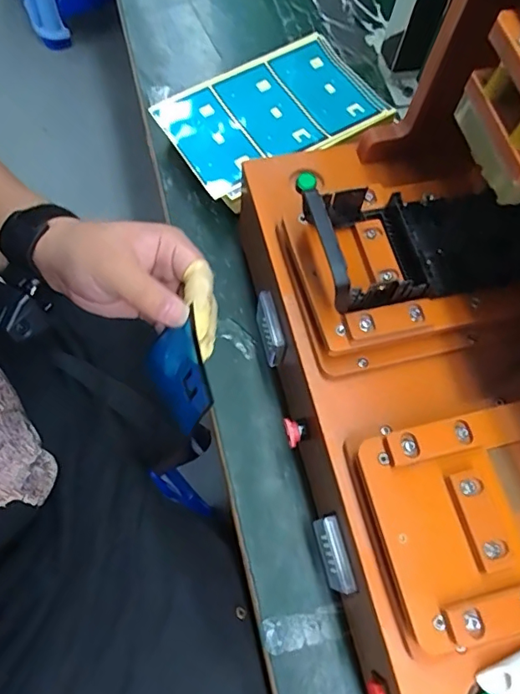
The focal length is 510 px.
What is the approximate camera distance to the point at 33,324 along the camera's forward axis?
0.36 m

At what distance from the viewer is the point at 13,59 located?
5.646 ft

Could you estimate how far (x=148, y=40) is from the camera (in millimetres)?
648

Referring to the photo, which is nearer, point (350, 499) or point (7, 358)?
point (350, 499)

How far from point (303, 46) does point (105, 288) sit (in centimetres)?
45.3

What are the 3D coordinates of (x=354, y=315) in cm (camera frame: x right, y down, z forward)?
(6.3, -2.1, 33.5)

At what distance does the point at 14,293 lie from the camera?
14.79 inches

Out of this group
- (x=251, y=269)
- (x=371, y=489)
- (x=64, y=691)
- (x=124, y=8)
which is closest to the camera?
(x=371, y=489)

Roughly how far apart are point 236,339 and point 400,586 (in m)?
0.28

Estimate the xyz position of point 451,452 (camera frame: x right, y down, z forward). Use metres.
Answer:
(0.116, 0.064, 0.308)

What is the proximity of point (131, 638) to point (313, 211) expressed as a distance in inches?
14.50

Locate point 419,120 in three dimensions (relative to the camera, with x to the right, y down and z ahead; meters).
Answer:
(0.131, -0.186, 0.415)

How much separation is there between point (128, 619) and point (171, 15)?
2.358ft

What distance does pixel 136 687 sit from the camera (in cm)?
40.8

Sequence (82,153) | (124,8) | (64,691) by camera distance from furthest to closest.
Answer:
(82,153) > (124,8) > (64,691)

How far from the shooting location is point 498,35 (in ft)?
0.79

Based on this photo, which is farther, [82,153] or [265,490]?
[82,153]

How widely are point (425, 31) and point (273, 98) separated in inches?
8.35

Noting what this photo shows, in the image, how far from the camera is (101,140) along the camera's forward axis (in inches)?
65.05

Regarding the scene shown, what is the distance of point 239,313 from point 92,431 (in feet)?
0.60

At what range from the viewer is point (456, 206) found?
1.258ft

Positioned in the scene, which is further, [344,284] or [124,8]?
[124,8]

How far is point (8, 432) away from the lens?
36.8 centimetres
